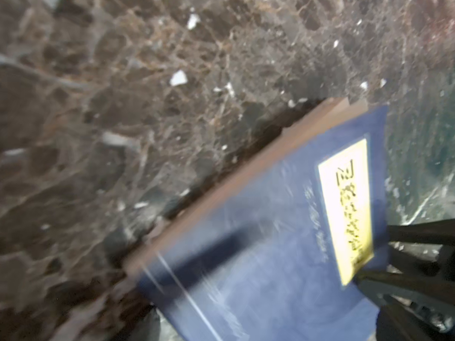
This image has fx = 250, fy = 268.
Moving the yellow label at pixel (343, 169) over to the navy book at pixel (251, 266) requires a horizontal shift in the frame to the left.
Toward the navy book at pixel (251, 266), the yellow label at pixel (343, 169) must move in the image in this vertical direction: down.
